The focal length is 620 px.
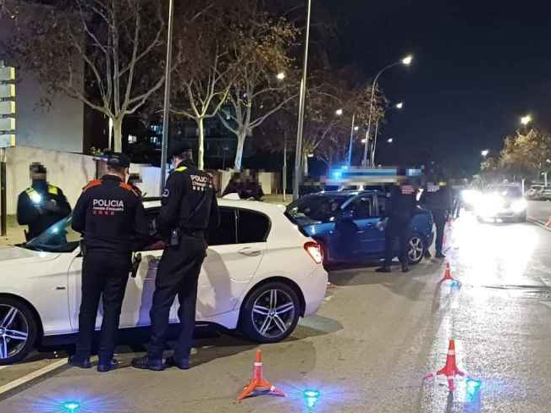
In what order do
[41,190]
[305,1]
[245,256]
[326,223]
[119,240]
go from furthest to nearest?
1. [305,1]
2. [326,223]
3. [41,190]
4. [245,256]
5. [119,240]

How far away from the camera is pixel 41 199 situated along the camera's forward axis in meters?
7.81

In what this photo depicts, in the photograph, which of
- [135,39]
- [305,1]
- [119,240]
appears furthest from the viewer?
[305,1]

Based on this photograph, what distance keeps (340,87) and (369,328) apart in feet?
94.5

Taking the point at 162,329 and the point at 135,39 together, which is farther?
the point at 135,39

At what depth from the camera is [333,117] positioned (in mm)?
39529

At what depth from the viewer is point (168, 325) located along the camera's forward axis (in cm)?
558

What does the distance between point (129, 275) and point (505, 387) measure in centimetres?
334

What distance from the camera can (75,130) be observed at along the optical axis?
2832 centimetres

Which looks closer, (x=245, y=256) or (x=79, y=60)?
(x=245, y=256)

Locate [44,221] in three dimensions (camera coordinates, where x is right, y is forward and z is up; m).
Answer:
(-2.99, 7.85, -0.19)

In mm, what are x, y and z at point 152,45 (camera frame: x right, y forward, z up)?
(-3993, 19960, 5237)

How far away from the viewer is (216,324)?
6.07 meters

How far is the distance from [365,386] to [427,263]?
7.82 m

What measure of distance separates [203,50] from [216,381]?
61.3 feet

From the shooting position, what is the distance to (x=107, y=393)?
15.4 feet

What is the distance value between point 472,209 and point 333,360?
3037cm

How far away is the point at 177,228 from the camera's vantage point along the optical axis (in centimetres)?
520

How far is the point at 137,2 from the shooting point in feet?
63.8

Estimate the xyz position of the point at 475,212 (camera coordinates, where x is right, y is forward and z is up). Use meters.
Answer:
(9.64, 30.45, -0.31)

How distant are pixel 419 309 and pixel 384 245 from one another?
3.65 m

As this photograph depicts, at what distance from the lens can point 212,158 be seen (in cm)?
7865

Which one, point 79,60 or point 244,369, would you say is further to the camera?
point 79,60
